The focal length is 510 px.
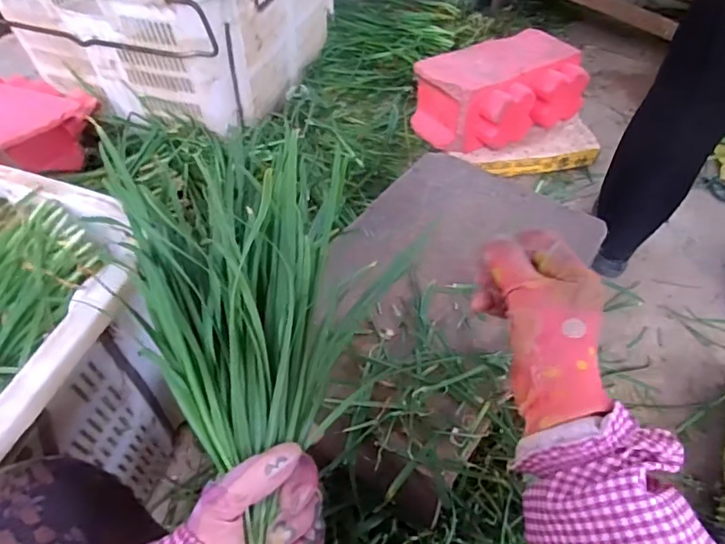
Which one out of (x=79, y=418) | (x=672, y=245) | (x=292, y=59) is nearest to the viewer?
(x=79, y=418)

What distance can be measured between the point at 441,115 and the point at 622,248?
1.396 ft

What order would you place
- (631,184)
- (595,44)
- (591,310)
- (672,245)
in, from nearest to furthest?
(591,310)
(631,184)
(672,245)
(595,44)

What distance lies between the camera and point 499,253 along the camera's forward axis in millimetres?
339

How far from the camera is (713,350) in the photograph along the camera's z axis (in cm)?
80.4

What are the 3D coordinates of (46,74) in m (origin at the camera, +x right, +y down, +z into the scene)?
(-0.606, -0.381, 1.047)

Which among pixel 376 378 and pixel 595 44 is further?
pixel 595 44

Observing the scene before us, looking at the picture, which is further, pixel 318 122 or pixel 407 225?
pixel 318 122

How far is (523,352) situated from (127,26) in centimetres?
86.4

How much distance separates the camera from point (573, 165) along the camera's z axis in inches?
40.84

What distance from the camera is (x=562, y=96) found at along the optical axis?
100.9cm

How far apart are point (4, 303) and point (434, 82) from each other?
76.8cm

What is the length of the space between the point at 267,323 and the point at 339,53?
1075mm

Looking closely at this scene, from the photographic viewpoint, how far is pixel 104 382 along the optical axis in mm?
509

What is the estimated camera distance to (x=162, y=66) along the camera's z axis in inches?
36.74

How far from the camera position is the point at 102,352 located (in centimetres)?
49.7

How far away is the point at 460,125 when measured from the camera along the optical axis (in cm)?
98.4

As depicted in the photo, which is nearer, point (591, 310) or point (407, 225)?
point (591, 310)

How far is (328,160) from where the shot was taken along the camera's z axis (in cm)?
101.6

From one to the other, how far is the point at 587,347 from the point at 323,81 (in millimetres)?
1091

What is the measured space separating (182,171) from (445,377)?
69.0 centimetres

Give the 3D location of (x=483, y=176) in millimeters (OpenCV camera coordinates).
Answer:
(182, -143, 756)

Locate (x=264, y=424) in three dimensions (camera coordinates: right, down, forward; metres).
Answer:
(-0.063, 0.100, 0.342)
